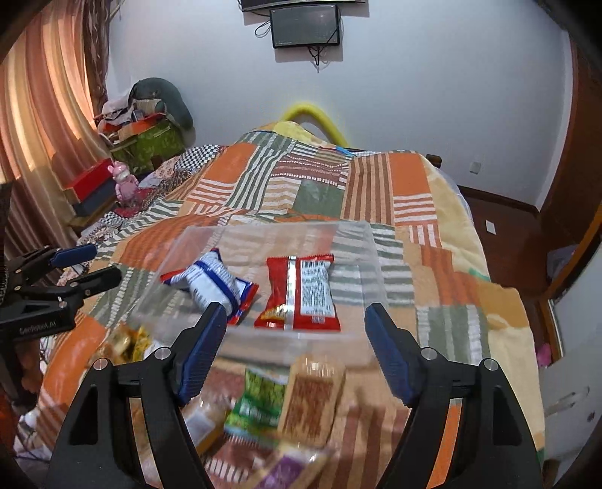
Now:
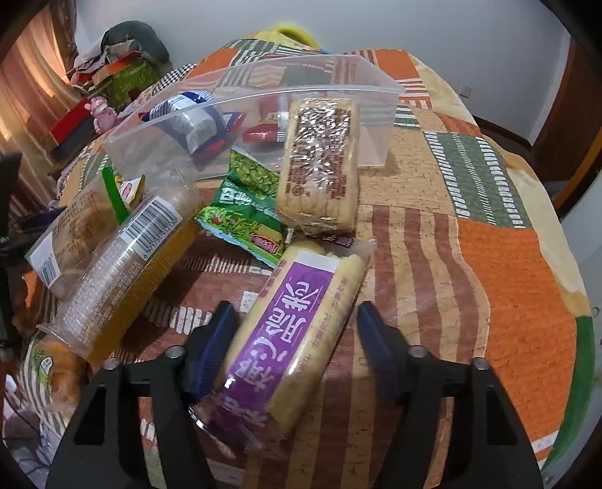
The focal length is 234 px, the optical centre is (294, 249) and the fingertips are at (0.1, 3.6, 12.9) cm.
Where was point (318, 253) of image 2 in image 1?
[299, 450]
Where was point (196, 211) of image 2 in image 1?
[224, 417]
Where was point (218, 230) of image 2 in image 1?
[239, 429]
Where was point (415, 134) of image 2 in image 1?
[408, 314]
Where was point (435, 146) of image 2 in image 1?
[423, 327]
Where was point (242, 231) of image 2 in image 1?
[254, 430]
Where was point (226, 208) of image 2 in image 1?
[244, 418]
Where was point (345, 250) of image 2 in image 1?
[317, 450]
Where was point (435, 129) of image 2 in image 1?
[428, 302]
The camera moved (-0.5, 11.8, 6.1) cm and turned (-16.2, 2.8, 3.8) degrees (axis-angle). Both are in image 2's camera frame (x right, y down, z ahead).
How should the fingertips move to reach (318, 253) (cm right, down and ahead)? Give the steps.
In image 1: (299, 450)
Lens distortion: too large to triangulate
Estimated depth ≈ 11.8 cm
Right of the camera = (x - centre x) × depth / focal length = (318 - 294) × 11.8 / 234 = 1.2 cm
Down from the camera = (y - centre y) × depth / focal length = (253 - 249) × 11.8 / 234 = 0.2 cm
Offset = (right, down, depth) - fingertips = (1.2, 0.2, 11.8) - (0.1, 3.6, 12.9) = (1.1, -3.4, -1.1) cm
Would closing now pinch that exact spot? no
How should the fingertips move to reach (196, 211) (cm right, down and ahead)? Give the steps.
In image 1: (224, 417)
Lens distortion: too large to triangulate
Estimated depth ≈ 12.0 cm
Right of the camera ≈ -5.4 cm
Down from the camera ≈ -2.1 cm
Offset = (right, down, depth) - fingertips = (-5.4, -2.1, 12.0) - (0.1, 3.6, 12.9) = (-5.5, -5.7, -0.9) cm
Would closing now pinch that exact spot? no
